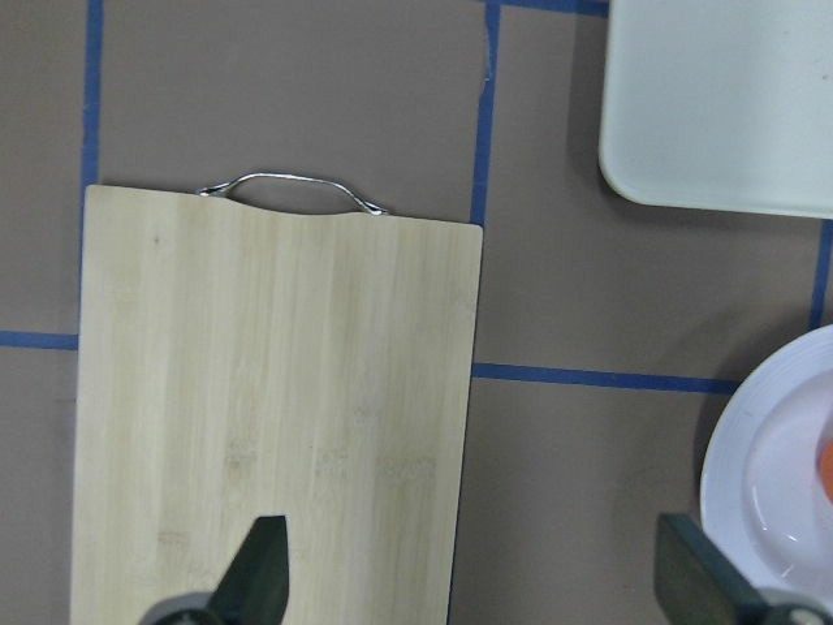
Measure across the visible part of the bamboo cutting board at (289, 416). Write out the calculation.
Physical span ≈ 24.2 cm
Edges: (78, 404), (464, 427)
Span in pixels = √((464 - 78)² + (427 - 404)²) = 387 px
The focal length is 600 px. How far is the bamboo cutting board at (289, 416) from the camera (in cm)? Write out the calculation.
Depth = focal length · physical span / span in pixels = 600 · 24.2 / 387 = 37.5 cm
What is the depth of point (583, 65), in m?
0.387
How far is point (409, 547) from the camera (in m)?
0.398
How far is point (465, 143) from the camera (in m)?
0.386
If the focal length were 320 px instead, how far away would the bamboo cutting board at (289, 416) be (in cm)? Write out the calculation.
Depth = focal length · physical span / span in pixels = 320 · 24.2 / 387 = 20.0 cm
